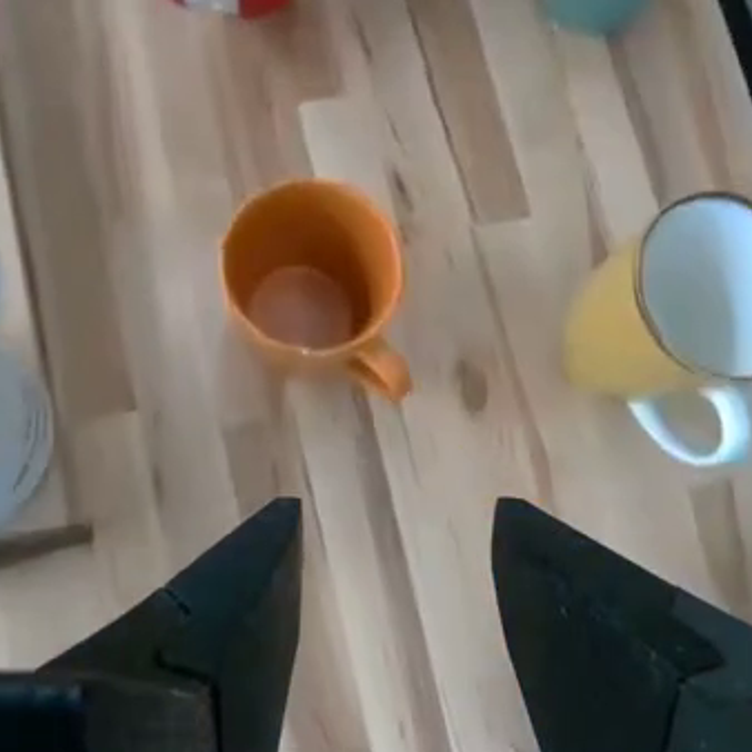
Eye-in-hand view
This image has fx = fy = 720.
- Left or right: where is the orange mug relative to the jaws?
[1] left
[2] right
- 1
